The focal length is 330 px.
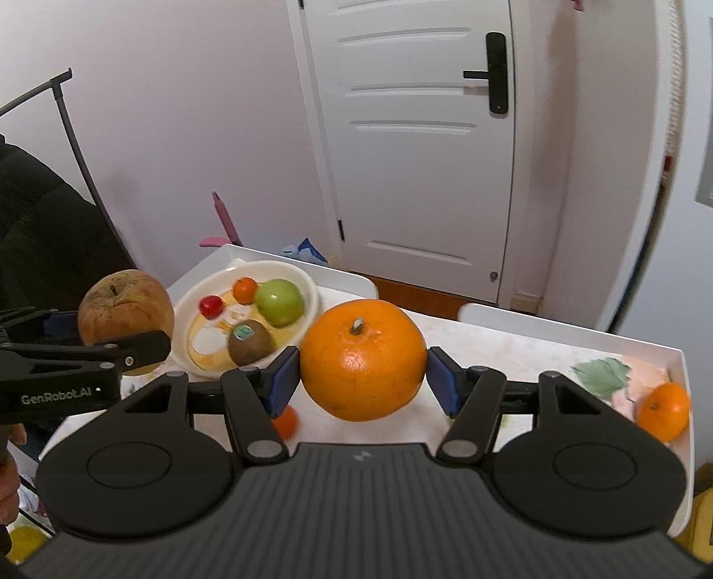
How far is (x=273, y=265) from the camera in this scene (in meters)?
0.447

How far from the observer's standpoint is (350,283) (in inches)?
16.15

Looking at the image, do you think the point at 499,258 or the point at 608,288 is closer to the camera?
the point at 608,288

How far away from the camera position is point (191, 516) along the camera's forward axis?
1.42 inches

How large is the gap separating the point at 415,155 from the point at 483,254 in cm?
47.6

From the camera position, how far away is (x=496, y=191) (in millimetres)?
1094

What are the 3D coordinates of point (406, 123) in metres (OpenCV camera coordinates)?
(0.165, -0.554, 1.105)

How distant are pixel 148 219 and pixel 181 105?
13.71 inches

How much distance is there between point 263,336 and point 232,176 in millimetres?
863

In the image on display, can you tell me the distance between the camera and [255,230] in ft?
3.877

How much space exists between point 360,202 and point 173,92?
35.49 inches

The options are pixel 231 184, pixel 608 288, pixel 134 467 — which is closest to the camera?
pixel 134 467

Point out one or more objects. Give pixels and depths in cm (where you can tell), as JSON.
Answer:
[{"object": "cream bowl", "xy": [307, 285], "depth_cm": 40.8}, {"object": "green apple", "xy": [280, 300], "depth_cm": 36.7}, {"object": "cherry tomato", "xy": [211, 306], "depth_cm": 40.5}, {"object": "kiwi", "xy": [249, 341], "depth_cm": 32.7}, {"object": "white tray", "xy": [681, 377]}, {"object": "small mandarin", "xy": [245, 289], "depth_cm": 41.8}]

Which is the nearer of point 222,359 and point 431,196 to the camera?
point 222,359

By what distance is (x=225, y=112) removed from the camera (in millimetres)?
923

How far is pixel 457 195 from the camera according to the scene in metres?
1.184

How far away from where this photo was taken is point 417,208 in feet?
4.287

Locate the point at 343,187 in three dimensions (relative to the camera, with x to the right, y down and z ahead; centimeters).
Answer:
(-7.4, -39.0, 141.8)
